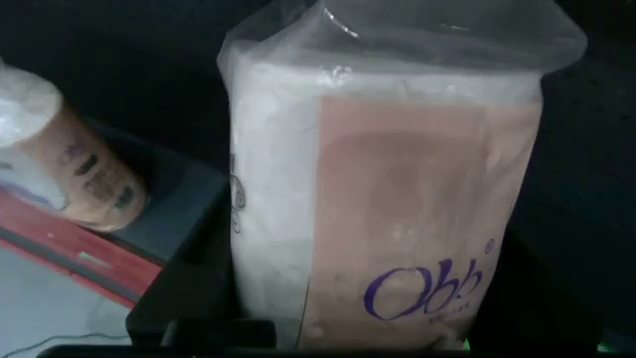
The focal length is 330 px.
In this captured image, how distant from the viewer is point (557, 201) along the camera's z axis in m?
0.43

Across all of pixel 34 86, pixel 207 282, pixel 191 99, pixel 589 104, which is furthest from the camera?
pixel 191 99

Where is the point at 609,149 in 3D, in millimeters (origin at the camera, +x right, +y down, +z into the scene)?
(320, -34, 355)

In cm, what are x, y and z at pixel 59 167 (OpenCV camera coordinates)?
(-21.6, -1.1, 27.1)

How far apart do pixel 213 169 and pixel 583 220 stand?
495 mm

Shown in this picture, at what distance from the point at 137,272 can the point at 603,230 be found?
0.58 m

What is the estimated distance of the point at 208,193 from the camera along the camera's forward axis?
0.41 meters

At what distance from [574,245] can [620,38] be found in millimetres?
257

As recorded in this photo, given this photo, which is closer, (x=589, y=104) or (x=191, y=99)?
(x=589, y=104)

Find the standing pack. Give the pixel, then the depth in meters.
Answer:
(60, 158), 0.268 meters

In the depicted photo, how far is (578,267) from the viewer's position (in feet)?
1.33

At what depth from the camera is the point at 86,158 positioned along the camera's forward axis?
0.29m

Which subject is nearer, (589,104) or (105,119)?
(589,104)

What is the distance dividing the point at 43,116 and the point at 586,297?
57.6cm

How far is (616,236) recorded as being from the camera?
1.371 feet

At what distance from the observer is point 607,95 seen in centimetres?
31.6

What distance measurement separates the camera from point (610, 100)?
0.32 m

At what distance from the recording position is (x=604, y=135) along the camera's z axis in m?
0.35
